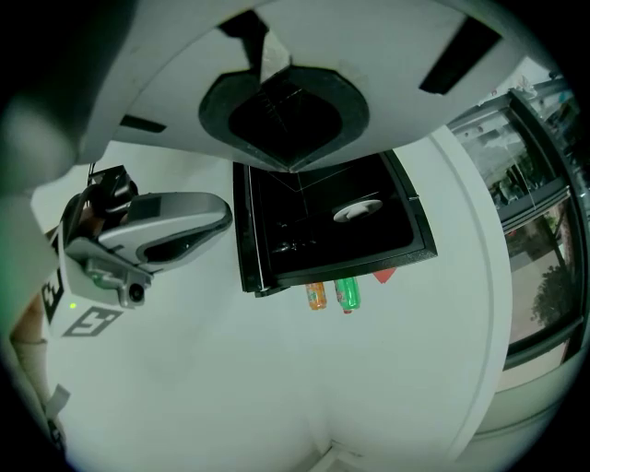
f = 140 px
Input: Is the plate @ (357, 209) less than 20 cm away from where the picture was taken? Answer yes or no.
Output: no
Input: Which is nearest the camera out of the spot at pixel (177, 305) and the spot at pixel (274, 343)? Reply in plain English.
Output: In the comparison between the spot at pixel (177, 305) and the spot at pixel (274, 343), the closer to the camera is the spot at pixel (177, 305).
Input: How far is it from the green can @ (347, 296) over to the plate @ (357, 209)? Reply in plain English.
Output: The 3D distance between the green can @ (347, 296) and the plate @ (357, 209) comes to 24.9 cm.
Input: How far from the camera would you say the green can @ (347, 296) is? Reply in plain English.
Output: The distance from the camera to the green can @ (347, 296) is 37.1 cm.
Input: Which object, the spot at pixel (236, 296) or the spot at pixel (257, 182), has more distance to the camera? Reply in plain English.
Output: Comparing the spot at pixel (236, 296) with the spot at pixel (257, 182), the object at greater depth is the spot at pixel (236, 296).
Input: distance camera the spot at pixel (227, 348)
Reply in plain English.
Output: The spot at pixel (227, 348) is at a depth of 48.8 cm.
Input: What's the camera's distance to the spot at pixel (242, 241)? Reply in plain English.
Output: The camera sees the spot at pixel (242, 241) at a depth of 32.8 cm.
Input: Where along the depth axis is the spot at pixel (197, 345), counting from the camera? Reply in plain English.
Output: The estimated depth of the spot at pixel (197, 345) from the camera is 41.6 cm.
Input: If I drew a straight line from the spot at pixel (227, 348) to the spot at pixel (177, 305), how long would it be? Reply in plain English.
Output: Measured point to point, the spot at pixel (227, 348) and the spot at pixel (177, 305) are 28.5 cm apart.
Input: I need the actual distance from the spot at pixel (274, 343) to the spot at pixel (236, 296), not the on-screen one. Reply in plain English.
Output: As the crow flies, the spot at pixel (274, 343) to the spot at pixel (236, 296) is 34.1 cm.
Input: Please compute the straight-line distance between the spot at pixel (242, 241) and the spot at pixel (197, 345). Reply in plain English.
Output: The spot at pixel (197, 345) lies at a distance from the spot at pixel (242, 241) of about 51.9 cm.
